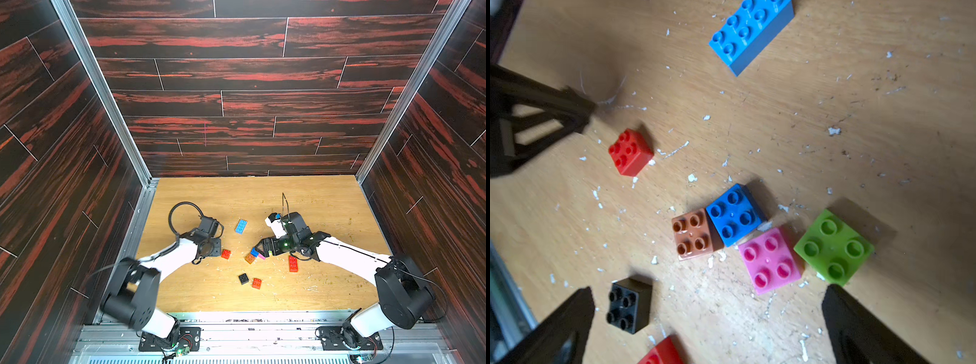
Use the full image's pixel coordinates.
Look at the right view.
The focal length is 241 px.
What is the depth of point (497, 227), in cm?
35.7
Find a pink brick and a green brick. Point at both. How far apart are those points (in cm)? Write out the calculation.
Pink brick: pixel (770, 259), depth ≈ 15.8 cm
Green brick: pixel (834, 246), depth ≈ 14.2 cm
Gap in the image plane ≈ 3.5 cm
Depth gap = 15.8 - 14.2 = 1.6 cm
Straight-line distance = √(gap in the image plane² + depth gap²) = √(3.5² + 1.6²) = 3.8 cm
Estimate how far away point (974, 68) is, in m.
0.140
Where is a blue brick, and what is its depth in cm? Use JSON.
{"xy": [735, 214], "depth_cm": 17.3}
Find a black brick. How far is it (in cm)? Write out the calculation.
Pixel: (630, 306)
Edge pixels: (609, 302), (650, 307)
Apparent size = √((650 - 609)² + (307 - 302)²) = 41 px
Physical size ≈ 3.6 cm
Depth = focal length · physical size / apparent size = 241 · 3.6 / 41 = 21.2 cm
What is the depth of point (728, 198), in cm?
17.4
